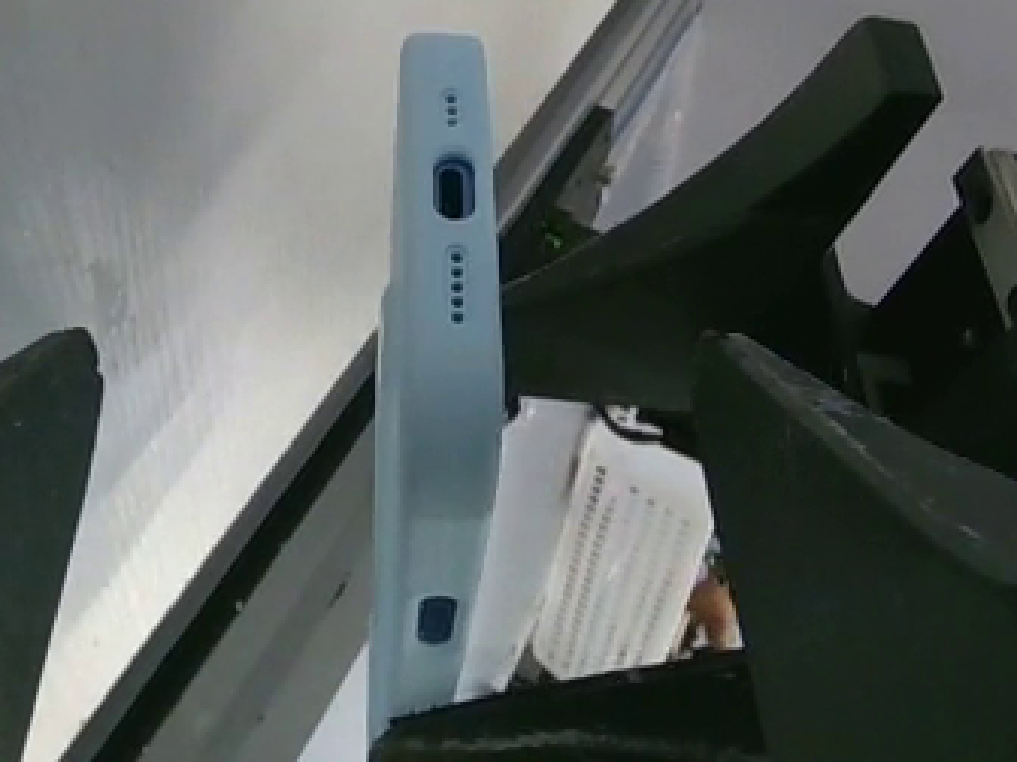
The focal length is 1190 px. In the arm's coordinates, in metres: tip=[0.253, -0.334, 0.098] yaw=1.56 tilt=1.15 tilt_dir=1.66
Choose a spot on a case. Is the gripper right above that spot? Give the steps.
Case: at (440, 352)
Going straight down, the gripper lands at: (394, 354)
Offset right in the image ≈ 0.001 m
Offset up in the image ≈ 0.003 m
Image right, in the arm's axes = (cos(yaw), sin(yaw)) = (cos(1.56), sin(1.56)) = (0.011, 1.000)
Image up, in the arm's axes = (-sin(yaw), cos(yaw)) = (-1.000, 0.011)
Move = offset right · image right + offset up · image up = 0.001 · (0.011, 1.000) + 0.003 · (-1.000, 0.011) = (-0.003, 0.001) m
Goal = tip + move = (0.253, -0.334) + (-0.003, 0.001) = (0.250, -0.333) m
Distance to move = √((-0.003)² + 0.001²) = 0.003 m
Lined up (within 0.02 m)? 0.003 < 0.02, so yes
